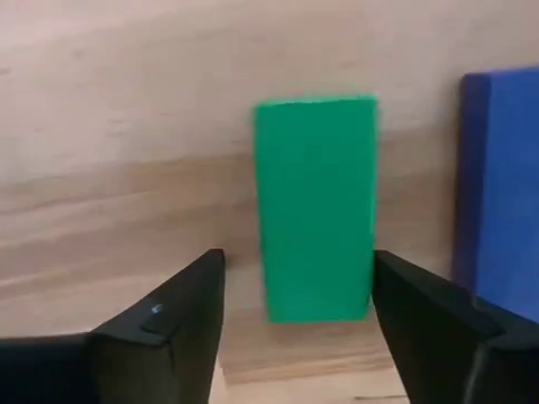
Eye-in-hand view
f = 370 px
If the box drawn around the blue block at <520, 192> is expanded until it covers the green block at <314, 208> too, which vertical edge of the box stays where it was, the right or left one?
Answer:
right
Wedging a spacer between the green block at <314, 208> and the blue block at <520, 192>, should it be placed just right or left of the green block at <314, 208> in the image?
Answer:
right
